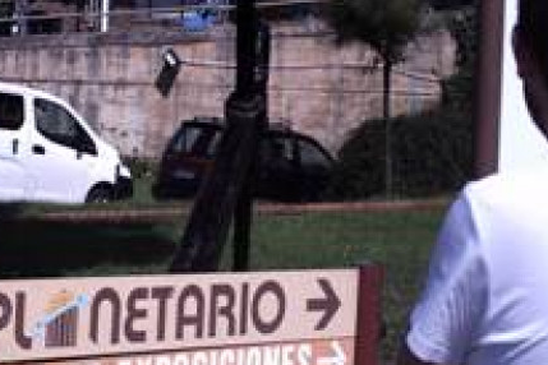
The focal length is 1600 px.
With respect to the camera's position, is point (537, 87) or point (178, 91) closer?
point (537, 87)

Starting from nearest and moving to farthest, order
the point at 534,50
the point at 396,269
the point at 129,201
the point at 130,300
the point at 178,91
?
the point at 534,50 < the point at 130,300 < the point at 396,269 < the point at 129,201 < the point at 178,91

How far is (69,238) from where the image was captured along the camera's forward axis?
13438mm

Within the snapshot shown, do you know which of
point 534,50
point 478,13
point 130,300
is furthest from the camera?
point 478,13

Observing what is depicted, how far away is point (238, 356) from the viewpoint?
14.0 feet

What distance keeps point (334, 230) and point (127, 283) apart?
988cm

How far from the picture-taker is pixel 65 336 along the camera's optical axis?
3.85 m

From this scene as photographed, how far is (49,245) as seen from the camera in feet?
41.7

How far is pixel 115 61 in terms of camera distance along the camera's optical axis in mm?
33145

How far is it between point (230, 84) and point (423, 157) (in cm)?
1112

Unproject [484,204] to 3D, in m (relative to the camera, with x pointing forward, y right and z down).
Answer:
(2.14, 0.28, 0.03)

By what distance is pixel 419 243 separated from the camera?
500 inches

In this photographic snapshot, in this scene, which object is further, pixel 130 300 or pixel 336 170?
pixel 336 170

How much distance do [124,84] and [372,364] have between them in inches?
1133

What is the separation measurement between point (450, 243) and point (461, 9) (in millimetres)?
32563

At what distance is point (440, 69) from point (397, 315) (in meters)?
24.3

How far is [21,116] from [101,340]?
18427 mm

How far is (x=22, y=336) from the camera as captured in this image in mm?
3770

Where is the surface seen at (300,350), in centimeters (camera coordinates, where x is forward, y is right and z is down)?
(442, 7, 46)

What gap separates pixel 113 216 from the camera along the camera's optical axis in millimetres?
15702

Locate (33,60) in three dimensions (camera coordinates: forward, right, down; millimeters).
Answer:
(33368, -5030, -2552)

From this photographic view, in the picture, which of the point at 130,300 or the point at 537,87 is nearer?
the point at 537,87

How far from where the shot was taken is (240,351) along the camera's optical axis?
4261 mm
